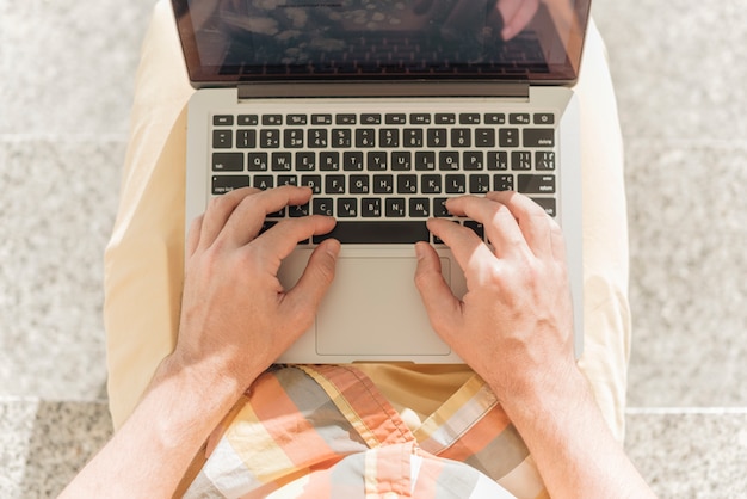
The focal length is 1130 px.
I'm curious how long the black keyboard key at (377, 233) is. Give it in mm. 91
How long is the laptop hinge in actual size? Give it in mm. 234
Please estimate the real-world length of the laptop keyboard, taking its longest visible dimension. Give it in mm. 273
